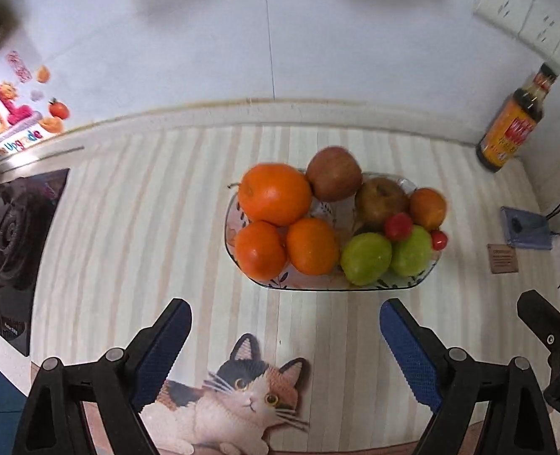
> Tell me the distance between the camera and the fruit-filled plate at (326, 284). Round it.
It's 11 inches away.
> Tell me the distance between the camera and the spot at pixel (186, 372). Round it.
It's 10 inches away.
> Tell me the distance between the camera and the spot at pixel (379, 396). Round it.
It's 9 inches away.
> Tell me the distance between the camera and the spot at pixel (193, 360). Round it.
It's 11 inches away.
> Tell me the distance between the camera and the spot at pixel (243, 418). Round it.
It's 9 inches away.
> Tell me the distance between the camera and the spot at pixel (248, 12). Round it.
It's 9 inches away.
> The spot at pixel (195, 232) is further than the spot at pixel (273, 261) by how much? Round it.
The spot at pixel (195, 232) is farther by 3 inches.
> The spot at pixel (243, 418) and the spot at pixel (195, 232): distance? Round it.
Around 10 inches.
